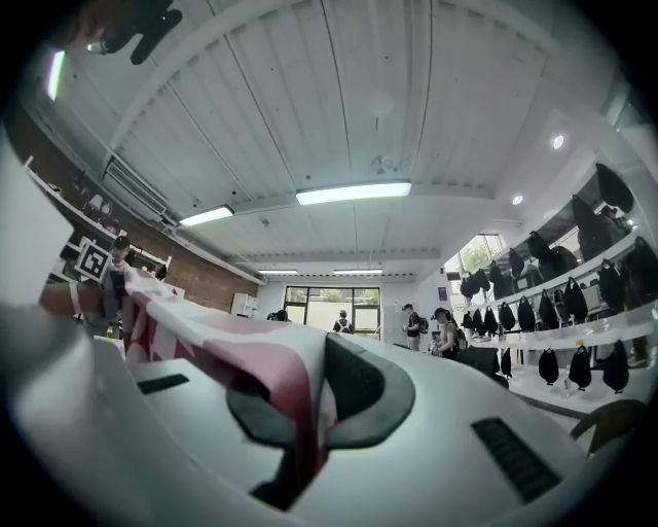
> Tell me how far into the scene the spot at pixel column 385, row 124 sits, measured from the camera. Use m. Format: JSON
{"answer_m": 1.1}
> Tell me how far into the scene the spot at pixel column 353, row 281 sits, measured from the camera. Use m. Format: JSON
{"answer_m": 4.6}
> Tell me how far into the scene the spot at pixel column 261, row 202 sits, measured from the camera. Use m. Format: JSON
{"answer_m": 2.0}
